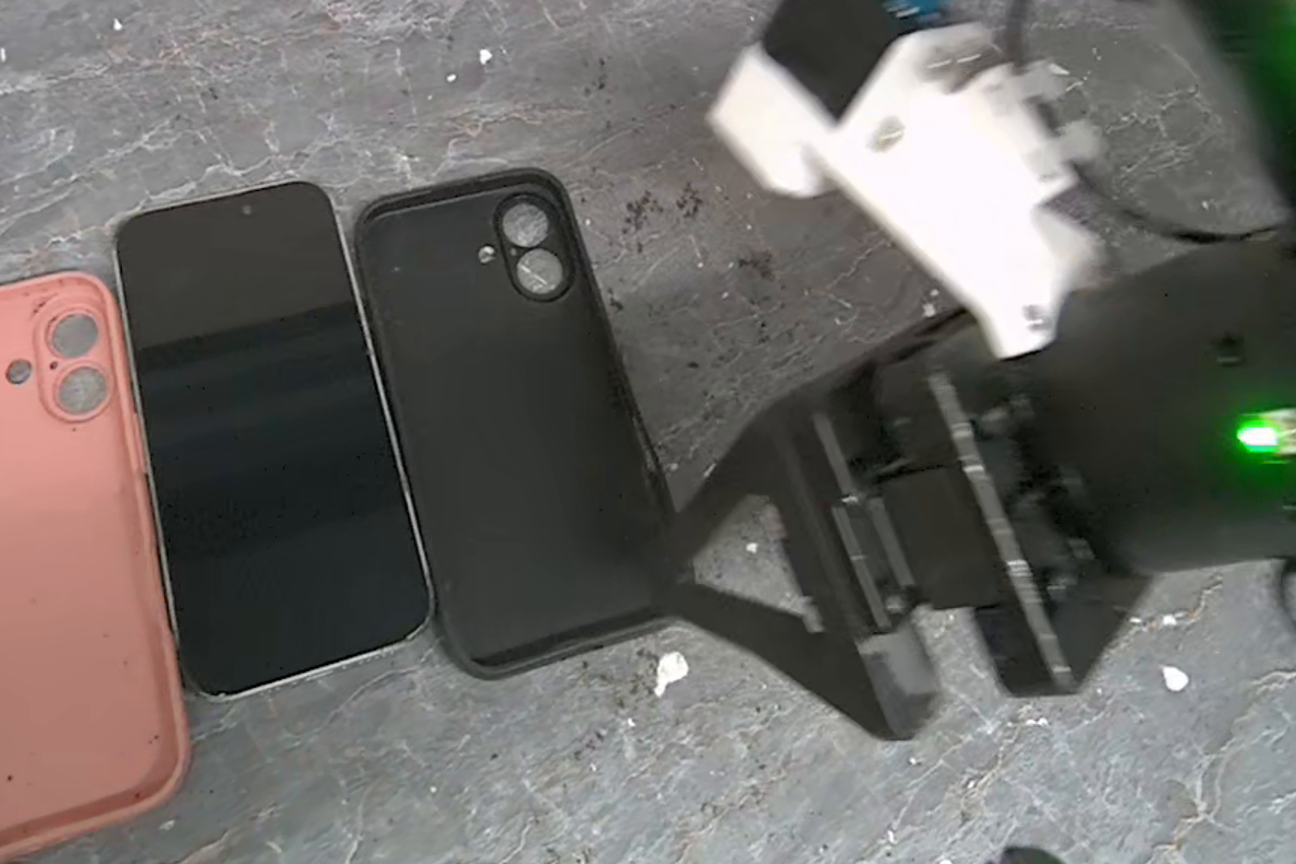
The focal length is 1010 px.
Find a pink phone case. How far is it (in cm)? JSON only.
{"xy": [27, 682], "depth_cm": 27.3}
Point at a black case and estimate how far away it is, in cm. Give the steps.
Pixel: (529, 456)
Edges: (467, 181), (573, 654)
Size in the image = √((573 - 467)² + (654 - 181)²) = 485 px
Actual size ≈ 15.4 cm
Distance from the camera = focal length · actual size / size in the image = 1010 · 15.4 / 485 = 32.1 cm
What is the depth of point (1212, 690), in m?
0.313
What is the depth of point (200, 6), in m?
0.374
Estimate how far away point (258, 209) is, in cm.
33.0
